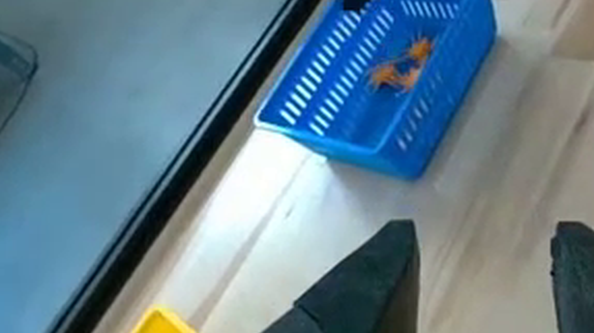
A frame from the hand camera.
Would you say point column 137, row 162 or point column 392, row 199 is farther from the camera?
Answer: Point column 137, row 162.
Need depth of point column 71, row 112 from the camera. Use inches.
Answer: About 106.6 inches.
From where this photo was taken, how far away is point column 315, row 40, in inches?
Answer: About 18.3 inches.
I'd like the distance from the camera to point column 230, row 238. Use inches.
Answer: About 19.2 inches.
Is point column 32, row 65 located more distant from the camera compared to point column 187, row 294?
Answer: Yes.
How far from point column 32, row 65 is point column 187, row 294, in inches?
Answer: About 114.3 inches.
